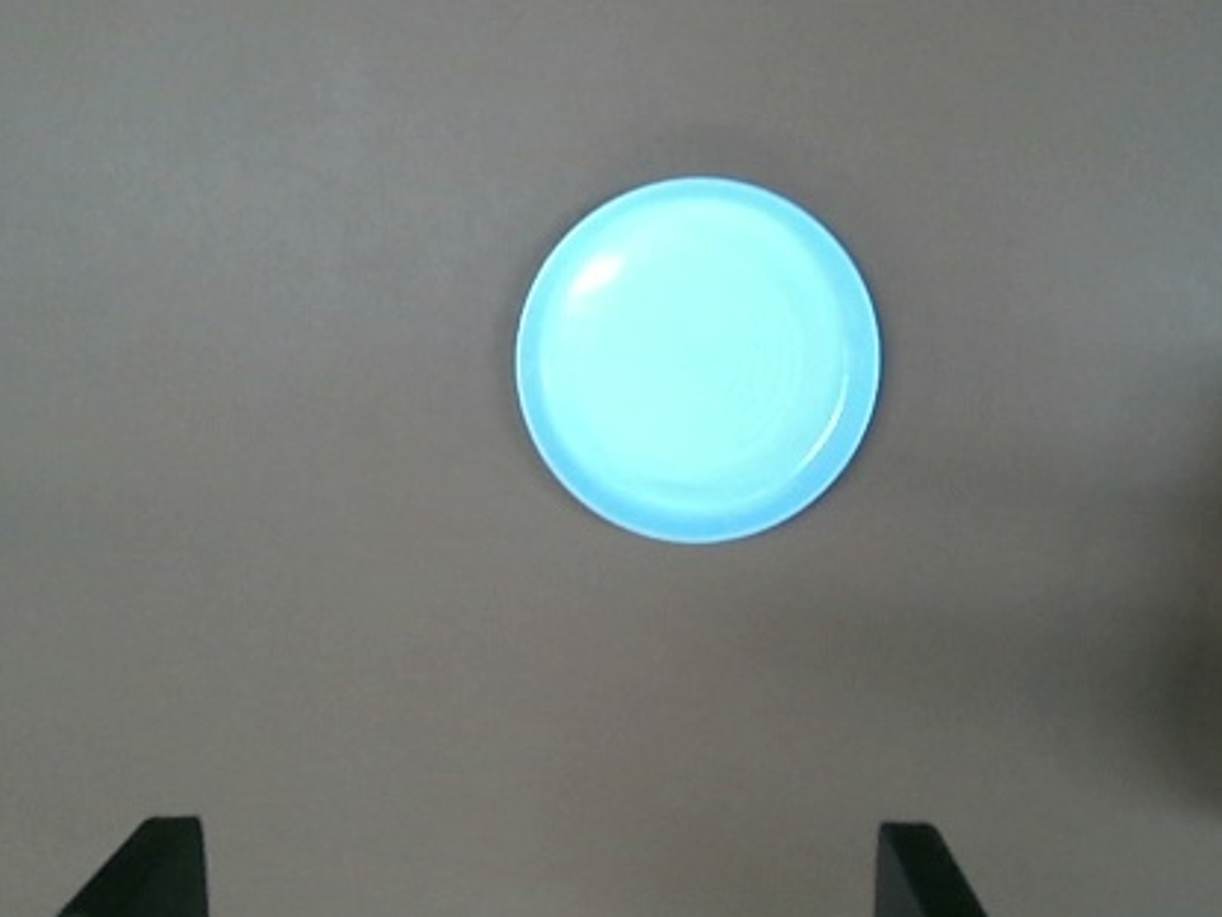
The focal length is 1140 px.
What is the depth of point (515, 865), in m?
0.64
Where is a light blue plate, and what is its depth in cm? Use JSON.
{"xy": [697, 333], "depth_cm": 59.3}
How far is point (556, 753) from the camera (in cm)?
63.3
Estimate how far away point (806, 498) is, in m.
0.59
